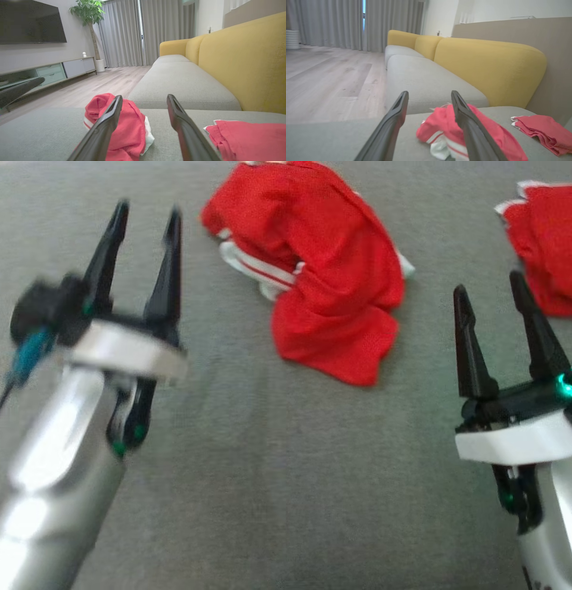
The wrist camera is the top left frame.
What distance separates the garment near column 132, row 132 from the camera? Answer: ~0.7 ft
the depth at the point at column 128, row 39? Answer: ~11.6 ft
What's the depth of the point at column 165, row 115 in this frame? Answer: ~1.2 ft
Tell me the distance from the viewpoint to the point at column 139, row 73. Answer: ~8.7 ft
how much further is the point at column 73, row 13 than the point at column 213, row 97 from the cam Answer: ~7.1 ft
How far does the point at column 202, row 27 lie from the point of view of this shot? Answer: ~7.4 ft
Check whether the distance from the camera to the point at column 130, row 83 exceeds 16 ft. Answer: No
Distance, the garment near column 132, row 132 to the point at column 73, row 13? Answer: ~11.7 ft
